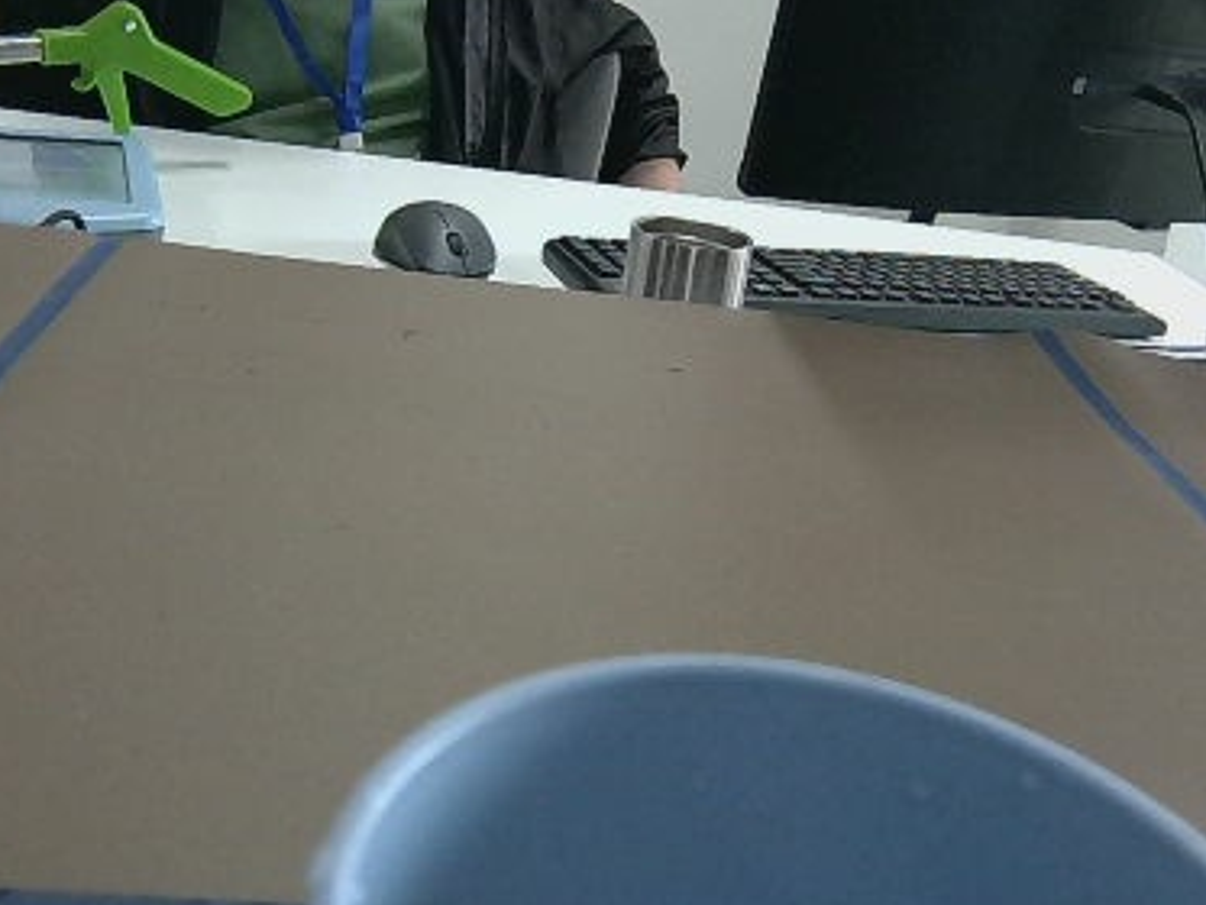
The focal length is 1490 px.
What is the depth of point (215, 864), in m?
0.268
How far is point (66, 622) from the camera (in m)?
0.335
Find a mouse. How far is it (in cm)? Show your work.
Location: (428, 234)
Endpoints: (378, 230), (494, 243)
Size in the image = sqrt((494 - 378)**2 + (243 - 230)**2) = 117 px
True size ~ 7.9 cm
Distance from the camera = focal length * true size / size in the image = 1490 * 7.9 / 117 = 100.6 cm
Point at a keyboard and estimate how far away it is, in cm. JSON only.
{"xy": [952, 292], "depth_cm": 107.5}
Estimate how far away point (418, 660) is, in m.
0.343
